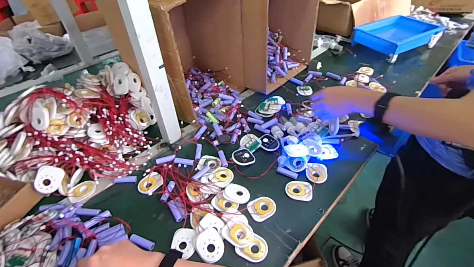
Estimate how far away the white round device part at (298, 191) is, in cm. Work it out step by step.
Endpoints: (284, 191), (312, 191)
Actual size ≈ 6.1 cm
Size in pixels = 312 − 284 = 28 px
Focal length ≈ 240 px
Distance = focal length × actual size ÷ size in pixels = 240 × 6.1 ÷ 28 = 52.3 cm
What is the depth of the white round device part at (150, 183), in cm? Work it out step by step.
Endpoints: (139, 192), (160, 174)
Actual size ≈ 6.4 cm
Size in pixels = √((160 − 139)² + (192 − 174)²) = 28 px
Distance = focal length × actual size ÷ size in pixels = 240 × 6.4 ÷ 28 = 54.9 cm
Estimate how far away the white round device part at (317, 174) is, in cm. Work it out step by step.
Endpoints: (305, 173), (327, 173)
Actual size ≈ 5.2 cm
Size in pixels = 327 − 305 = 22 px
Distance = focal length × actual size ÷ size in pixels = 240 × 5.2 ÷ 22 = 56.7 cm
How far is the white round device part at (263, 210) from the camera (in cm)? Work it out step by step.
Endpoints: (250, 214), (275, 202)
Actual size ≈ 5.9 cm
Size in pixels = √((275 − 250)² + (214 − 202)²) = 28 px
Distance = focal length × actual size ÷ size in pixels = 240 × 5.9 ÷ 28 = 50.6 cm
